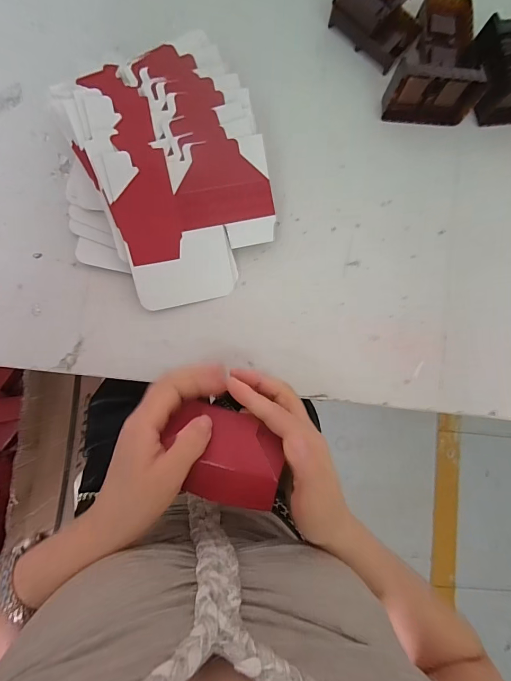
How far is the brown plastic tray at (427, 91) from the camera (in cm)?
38.8
